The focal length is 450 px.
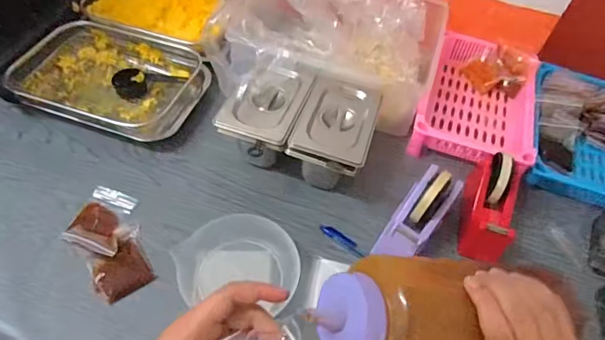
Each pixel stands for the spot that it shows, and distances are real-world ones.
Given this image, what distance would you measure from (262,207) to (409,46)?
1.248ft

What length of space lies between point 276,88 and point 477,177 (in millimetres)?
349

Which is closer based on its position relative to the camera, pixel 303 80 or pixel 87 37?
pixel 303 80

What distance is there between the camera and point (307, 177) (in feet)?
2.40

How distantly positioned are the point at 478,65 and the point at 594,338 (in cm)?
52.3

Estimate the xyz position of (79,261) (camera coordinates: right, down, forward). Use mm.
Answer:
(-309, 127, 630)

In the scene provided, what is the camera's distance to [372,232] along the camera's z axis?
703 millimetres

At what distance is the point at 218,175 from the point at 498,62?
586 millimetres

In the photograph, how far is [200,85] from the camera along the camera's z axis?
2.706 ft

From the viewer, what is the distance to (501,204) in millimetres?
677

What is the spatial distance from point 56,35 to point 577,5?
1381 millimetres

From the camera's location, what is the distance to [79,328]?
589 millimetres

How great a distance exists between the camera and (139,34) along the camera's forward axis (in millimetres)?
850

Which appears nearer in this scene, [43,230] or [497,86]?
[43,230]

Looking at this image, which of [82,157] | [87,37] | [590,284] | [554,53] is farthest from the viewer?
[554,53]

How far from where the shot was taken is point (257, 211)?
71.7cm

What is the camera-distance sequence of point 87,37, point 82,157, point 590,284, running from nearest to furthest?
point 590,284 < point 82,157 < point 87,37

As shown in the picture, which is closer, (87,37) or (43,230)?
(43,230)

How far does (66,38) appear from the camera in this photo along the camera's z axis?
849 millimetres

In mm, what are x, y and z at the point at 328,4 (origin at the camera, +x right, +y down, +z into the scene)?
(48, -305, 840)

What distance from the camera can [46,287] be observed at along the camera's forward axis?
0.61 m

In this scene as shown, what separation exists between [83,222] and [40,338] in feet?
0.53

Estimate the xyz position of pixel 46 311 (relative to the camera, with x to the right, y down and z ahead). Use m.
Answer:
(-0.337, 0.186, 0.600)
